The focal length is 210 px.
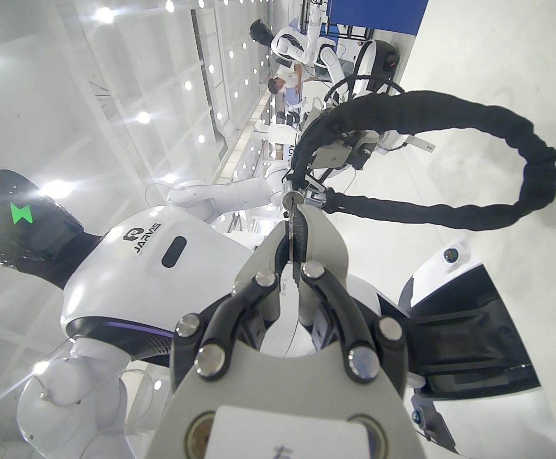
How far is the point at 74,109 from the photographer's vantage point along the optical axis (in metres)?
2.443

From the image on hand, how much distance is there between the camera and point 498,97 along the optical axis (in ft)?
0.861

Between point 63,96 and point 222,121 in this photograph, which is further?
point 222,121

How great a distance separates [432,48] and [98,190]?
389.7 cm

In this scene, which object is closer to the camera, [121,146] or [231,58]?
[121,146]

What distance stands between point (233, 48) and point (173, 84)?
248.6 cm

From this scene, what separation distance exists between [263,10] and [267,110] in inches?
100.04

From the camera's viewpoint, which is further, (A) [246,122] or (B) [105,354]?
(A) [246,122]

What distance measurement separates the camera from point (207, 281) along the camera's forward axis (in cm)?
41.7

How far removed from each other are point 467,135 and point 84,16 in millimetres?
4226

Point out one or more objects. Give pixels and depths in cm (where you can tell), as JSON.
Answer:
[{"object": "lock", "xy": [290, 201]}, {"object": "key", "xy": [290, 241], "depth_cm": 11.5}]

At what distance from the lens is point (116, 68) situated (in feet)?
9.358

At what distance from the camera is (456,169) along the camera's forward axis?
1.103 feet

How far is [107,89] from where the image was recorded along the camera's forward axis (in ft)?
9.167

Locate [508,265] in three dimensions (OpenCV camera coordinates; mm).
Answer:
(274, 54, 230)

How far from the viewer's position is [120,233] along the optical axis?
0.404m

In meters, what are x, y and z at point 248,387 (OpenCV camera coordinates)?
(-0.008, 0.044, 0.053)

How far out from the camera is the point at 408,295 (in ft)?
2.661
